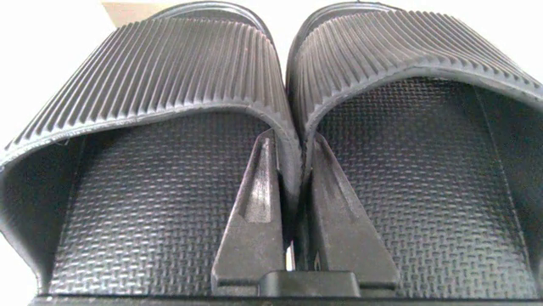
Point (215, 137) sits 6in from the camera.
